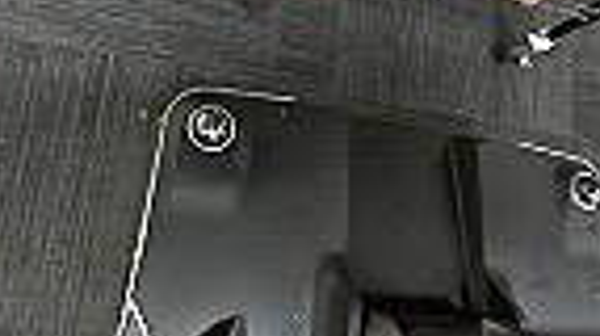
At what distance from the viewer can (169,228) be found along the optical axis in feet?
1.320

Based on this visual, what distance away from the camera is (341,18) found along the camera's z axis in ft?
2.730

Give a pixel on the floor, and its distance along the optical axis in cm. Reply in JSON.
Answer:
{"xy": [39, 178], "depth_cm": 63.0}

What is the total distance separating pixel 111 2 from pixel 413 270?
27.72 inches

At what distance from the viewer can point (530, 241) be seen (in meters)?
0.526

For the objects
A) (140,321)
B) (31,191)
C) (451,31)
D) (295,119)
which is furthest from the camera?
(451,31)

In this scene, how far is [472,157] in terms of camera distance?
0.550 meters

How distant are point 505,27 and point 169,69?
2.677ft

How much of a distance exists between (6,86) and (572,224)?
93.5cm

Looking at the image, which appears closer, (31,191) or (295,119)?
(295,119)

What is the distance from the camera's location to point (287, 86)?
0.776m

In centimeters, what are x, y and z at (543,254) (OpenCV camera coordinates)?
(34.0, 12.0, 52.7)

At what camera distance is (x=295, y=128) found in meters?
0.476

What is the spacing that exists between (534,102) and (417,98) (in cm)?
33.4

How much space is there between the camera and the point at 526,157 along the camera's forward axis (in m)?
0.566

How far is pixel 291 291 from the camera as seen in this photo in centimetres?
42.0

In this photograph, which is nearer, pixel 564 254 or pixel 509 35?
pixel 564 254

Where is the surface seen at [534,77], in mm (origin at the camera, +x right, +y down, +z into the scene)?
(593, -228, 960)
